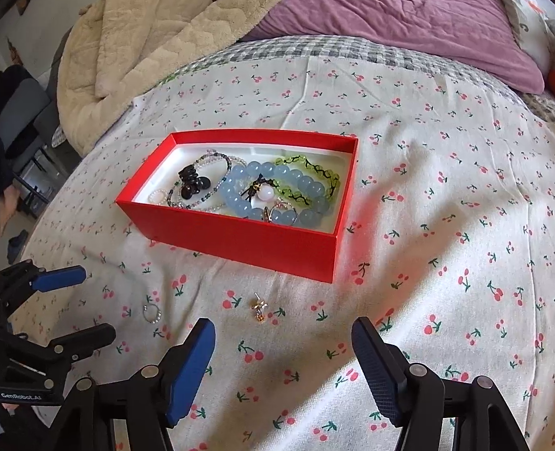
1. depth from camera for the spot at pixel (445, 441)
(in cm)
7.7 centimeters.
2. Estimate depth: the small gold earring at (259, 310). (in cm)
16.2 centimeters.
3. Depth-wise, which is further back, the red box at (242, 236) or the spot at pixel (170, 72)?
The spot at pixel (170, 72).
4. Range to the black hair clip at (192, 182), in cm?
17.8 centimeters.
